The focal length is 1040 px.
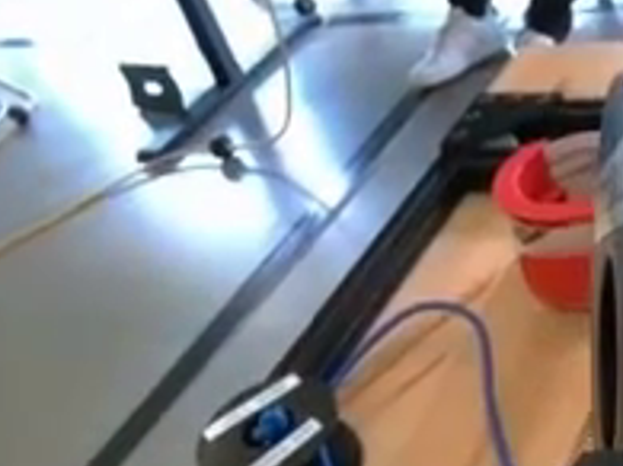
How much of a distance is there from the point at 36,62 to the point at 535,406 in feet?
13.039

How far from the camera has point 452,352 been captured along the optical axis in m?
0.522

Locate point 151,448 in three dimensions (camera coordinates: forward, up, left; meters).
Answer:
(2.038, -0.414, 0.294)

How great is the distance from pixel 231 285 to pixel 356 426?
1.952 m

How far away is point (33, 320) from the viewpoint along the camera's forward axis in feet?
8.609

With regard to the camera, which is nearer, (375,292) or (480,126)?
(375,292)

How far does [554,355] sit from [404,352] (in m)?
0.084

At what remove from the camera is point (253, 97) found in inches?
131.01

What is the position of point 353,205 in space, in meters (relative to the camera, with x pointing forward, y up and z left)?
(2.566, 0.063, -0.110)

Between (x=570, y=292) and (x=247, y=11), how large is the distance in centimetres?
336.7

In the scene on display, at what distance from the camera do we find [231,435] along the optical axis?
48.0 cm

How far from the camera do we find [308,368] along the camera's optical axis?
530mm

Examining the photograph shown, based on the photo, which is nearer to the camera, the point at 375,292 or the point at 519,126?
the point at 375,292

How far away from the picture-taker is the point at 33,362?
246.4 cm

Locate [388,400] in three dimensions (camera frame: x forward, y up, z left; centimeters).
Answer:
(51.2, -8.3, -3.9)

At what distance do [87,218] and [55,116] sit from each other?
33.22 inches

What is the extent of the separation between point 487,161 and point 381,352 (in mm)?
160

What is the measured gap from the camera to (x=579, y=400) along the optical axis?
1.504 feet

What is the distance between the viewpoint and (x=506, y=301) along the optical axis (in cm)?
54.0

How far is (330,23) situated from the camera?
11.904ft
